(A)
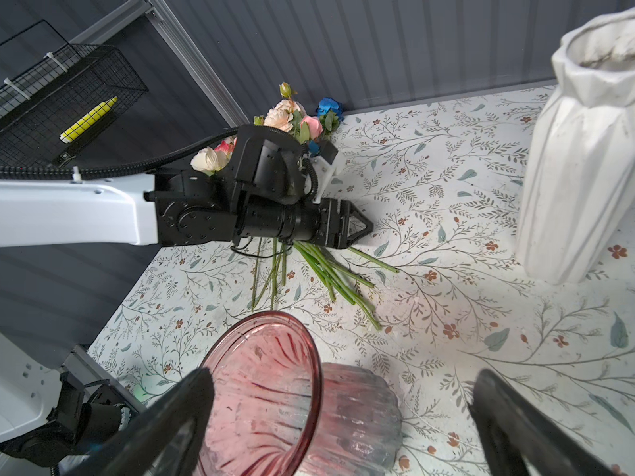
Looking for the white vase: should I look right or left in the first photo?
right
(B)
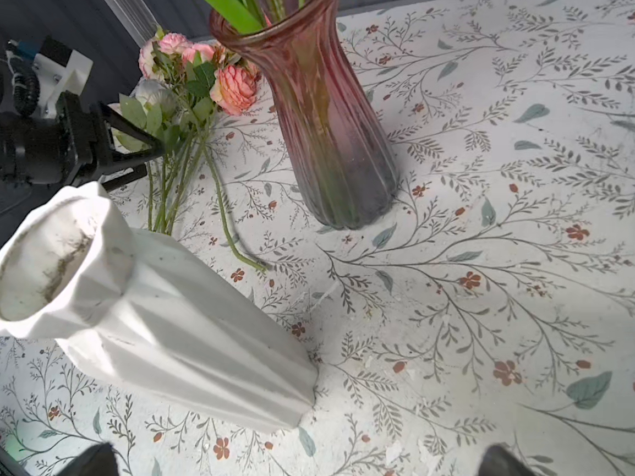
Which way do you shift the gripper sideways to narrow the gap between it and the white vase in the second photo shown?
left
